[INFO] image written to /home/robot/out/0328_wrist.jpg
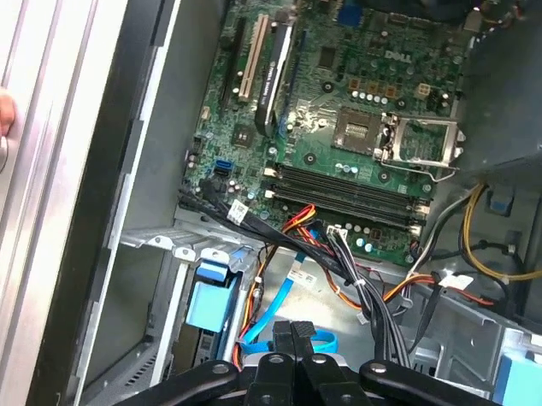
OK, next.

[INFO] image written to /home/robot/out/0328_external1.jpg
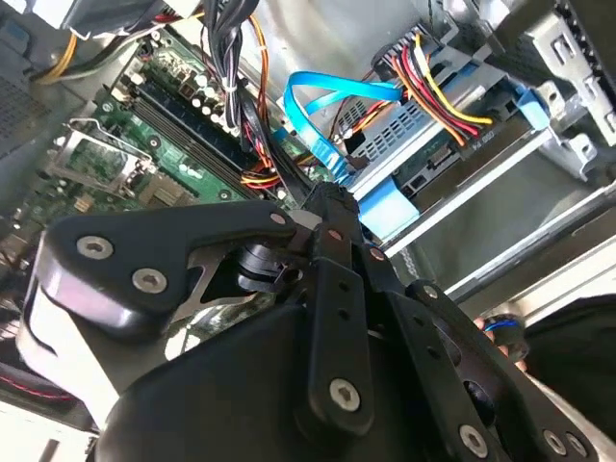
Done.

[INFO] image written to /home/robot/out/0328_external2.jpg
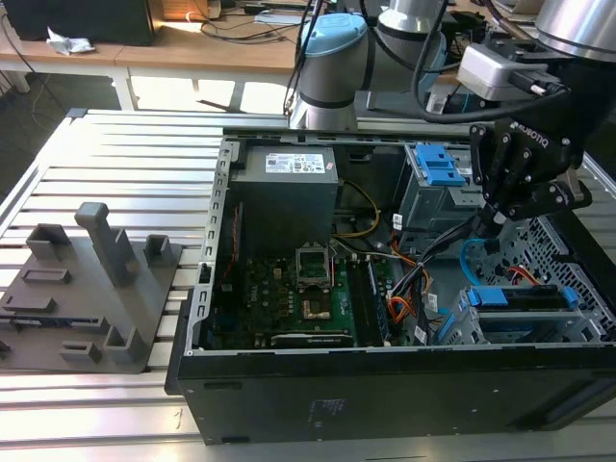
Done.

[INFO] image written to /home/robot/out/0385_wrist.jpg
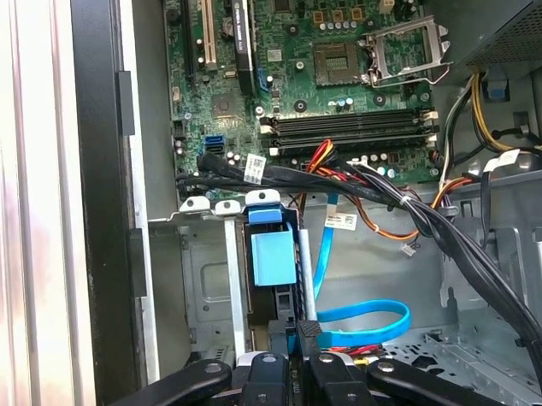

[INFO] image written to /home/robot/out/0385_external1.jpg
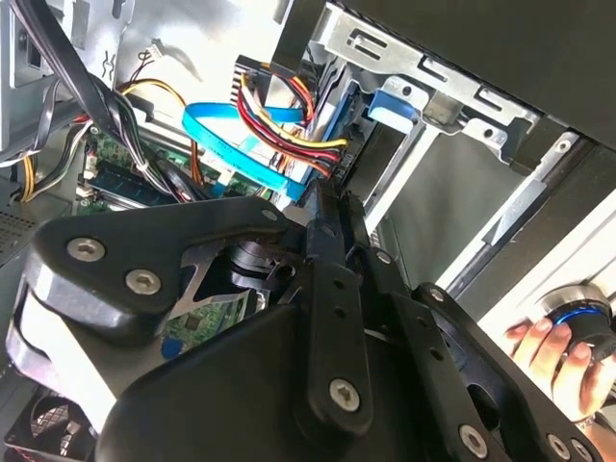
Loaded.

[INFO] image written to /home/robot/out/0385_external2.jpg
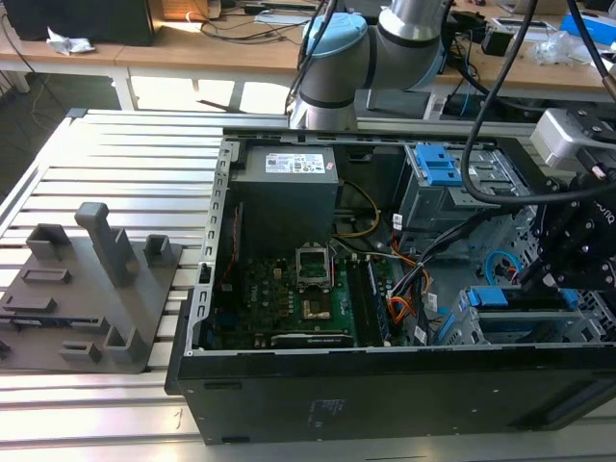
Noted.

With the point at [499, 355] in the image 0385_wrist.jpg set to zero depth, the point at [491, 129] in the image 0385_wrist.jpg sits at 6.9 cm.
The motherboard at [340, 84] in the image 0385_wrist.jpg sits 31.8 cm from the camera.
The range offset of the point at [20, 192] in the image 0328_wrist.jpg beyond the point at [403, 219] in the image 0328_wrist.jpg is 5.4 cm.
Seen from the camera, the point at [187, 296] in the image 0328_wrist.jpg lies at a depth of 20.5 cm.
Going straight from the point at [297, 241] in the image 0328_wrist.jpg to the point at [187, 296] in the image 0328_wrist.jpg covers 10.1 cm.
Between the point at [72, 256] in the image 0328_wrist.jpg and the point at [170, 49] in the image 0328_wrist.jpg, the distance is 16.0 cm.
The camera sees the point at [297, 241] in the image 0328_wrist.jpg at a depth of 27.1 cm.
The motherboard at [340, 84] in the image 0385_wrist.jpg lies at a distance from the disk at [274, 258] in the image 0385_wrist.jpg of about 21.3 cm.
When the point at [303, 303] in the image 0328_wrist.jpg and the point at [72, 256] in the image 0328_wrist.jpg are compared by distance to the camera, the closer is the point at [72, 256] in the image 0328_wrist.jpg.
